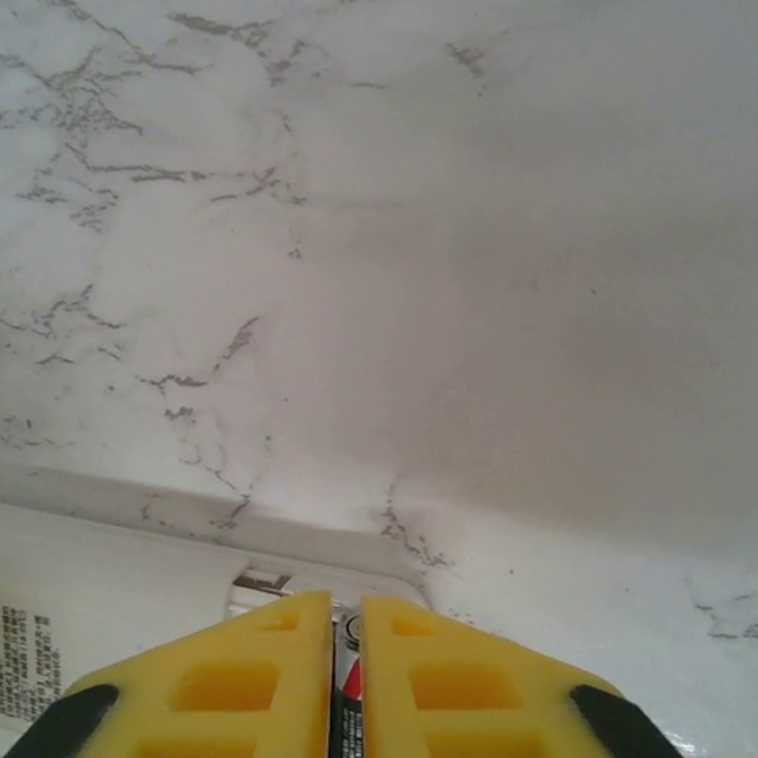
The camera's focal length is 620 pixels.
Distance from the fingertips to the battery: 1 inch.
